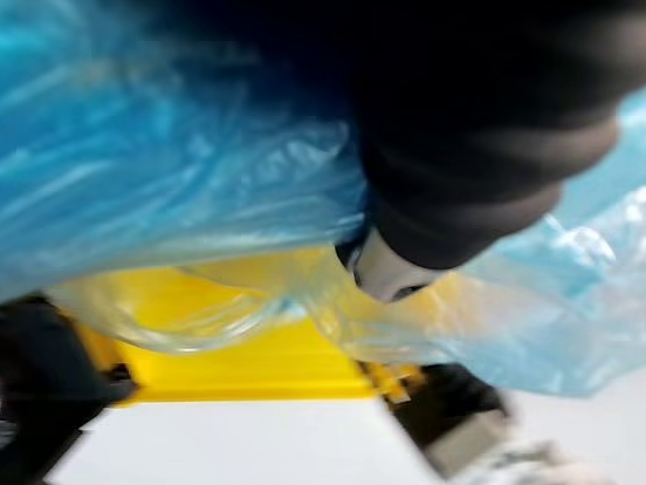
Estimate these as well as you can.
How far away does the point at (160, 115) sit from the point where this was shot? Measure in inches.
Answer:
2.3 in
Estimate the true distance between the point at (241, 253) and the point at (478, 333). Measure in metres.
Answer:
0.085 m
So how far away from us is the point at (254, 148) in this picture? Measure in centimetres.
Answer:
6.6 cm
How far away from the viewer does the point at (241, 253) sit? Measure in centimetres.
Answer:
9.1 cm
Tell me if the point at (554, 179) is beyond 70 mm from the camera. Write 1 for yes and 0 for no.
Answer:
0
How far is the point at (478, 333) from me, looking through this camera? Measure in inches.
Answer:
4.7 in
